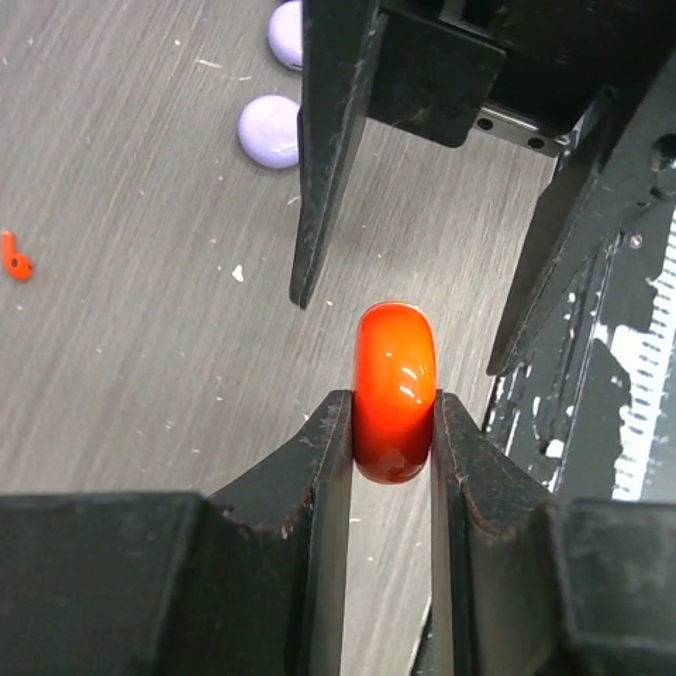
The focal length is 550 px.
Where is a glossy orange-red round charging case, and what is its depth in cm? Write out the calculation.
Pixel: (395, 372)
Opposite edges: (390, 484), (400, 302)
Apparent size = √((400 - 390)² + (484 - 302)²) = 182 px
Real size ≈ 4.7 cm
Distance from the camera = focal length × real size / apparent size = 550 × 4.7 / 182 = 14.2 cm
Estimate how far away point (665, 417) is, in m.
0.42
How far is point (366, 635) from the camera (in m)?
0.35
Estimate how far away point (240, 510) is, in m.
0.07
